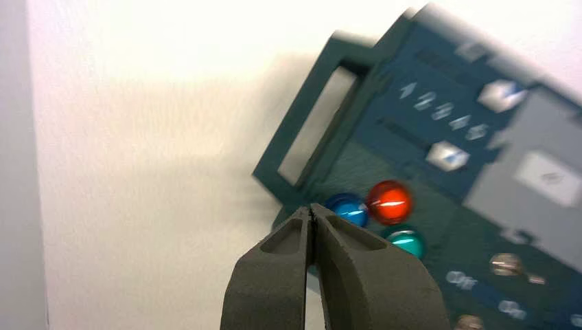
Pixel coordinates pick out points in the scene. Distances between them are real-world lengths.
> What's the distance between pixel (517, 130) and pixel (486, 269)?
Pixel (486, 269) lies at a distance from pixel (517, 130) of about 108 mm.
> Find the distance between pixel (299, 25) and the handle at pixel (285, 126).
Taking depth into account, pixel (299, 25) and the handle at pixel (285, 126) are 134 mm apart.
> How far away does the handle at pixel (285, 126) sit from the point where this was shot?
Measured from the camera, the handle at pixel (285, 126) is 216 mm away.
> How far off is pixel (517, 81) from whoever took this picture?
The camera sees pixel (517, 81) at a depth of 221 mm.
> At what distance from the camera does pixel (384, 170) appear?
In camera coordinates, pixel (384, 170) has a depth of 219 mm.
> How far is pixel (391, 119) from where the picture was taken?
The depth of pixel (391, 119) is 218 mm.
